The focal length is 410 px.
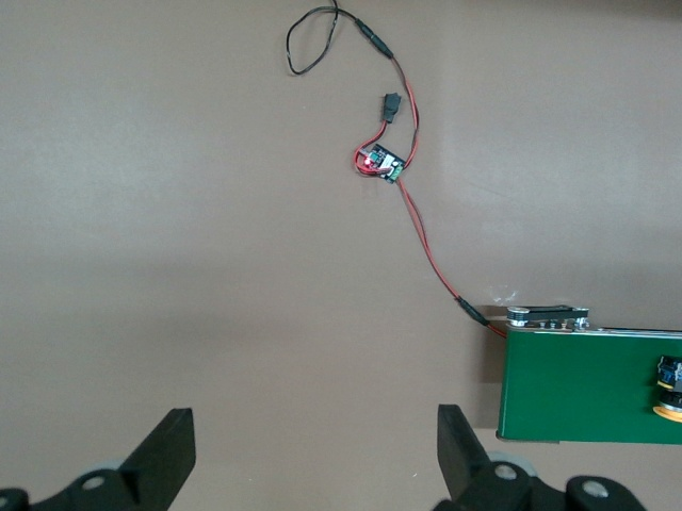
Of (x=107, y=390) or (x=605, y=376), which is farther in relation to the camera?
(x=107, y=390)

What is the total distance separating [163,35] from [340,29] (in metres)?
0.238

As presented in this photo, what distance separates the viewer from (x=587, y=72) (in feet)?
1.851

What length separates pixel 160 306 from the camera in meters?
0.590

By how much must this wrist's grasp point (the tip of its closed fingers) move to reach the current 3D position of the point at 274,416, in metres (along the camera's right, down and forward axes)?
(-0.094, 0.171, 0.448)

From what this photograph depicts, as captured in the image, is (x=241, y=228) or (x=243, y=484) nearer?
(x=241, y=228)

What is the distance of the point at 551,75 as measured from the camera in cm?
56.4

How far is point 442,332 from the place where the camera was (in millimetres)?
602

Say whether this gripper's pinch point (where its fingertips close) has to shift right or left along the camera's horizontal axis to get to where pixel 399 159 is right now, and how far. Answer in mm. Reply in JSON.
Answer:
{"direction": "right", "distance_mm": 85}

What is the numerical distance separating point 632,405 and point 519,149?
14.77 inches

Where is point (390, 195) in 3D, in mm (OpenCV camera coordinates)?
(65, -91, 579)

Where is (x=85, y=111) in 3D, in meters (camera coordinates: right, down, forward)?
(-0.353, -0.204, 0.559)

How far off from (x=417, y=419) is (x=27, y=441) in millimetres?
581

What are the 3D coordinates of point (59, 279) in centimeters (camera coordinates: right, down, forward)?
(-40.7, 2.8, 58.3)

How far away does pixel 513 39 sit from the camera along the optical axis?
0.558 metres

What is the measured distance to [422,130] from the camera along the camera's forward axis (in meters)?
0.569

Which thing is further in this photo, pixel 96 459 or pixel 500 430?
pixel 96 459

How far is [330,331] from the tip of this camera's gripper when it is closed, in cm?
43.7

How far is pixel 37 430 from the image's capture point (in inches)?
23.91

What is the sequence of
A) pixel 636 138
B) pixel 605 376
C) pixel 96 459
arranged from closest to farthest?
pixel 605 376
pixel 636 138
pixel 96 459

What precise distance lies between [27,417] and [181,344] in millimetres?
257

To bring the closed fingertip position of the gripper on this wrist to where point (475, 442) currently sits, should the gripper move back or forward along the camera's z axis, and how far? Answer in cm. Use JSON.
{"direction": "back", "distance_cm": 4.2}

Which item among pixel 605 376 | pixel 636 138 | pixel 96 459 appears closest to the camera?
pixel 605 376

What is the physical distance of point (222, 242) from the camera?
58.2cm

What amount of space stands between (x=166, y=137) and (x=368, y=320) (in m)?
0.380

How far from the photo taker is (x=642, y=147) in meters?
0.576

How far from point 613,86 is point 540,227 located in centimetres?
21.5
